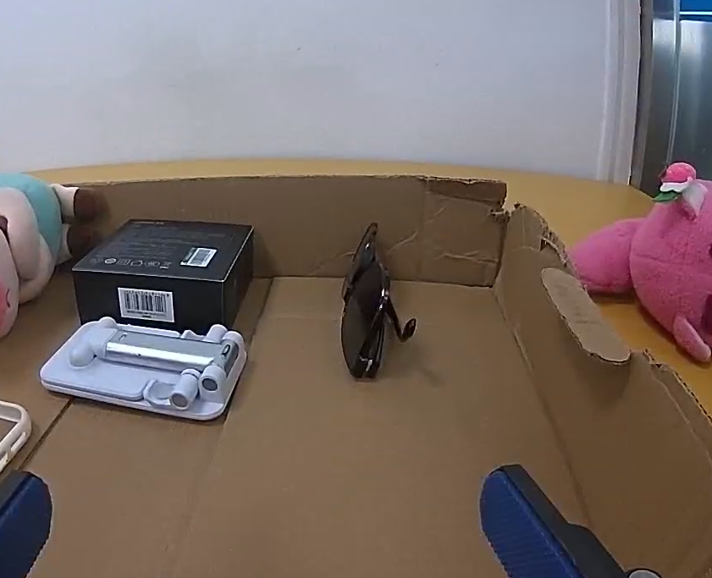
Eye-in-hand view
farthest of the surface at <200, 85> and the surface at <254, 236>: The surface at <200, 85>
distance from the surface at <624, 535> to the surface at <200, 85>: 85.9 centimeters
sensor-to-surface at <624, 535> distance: 16.4 centimeters
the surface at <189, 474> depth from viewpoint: 20.5 centimeters
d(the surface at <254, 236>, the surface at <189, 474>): 21.6 centimeters
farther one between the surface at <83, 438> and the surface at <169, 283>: The surface at <169, 283>
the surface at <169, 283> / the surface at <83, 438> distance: 10.8 centimeters
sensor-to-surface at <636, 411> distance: 17.9 centimeters
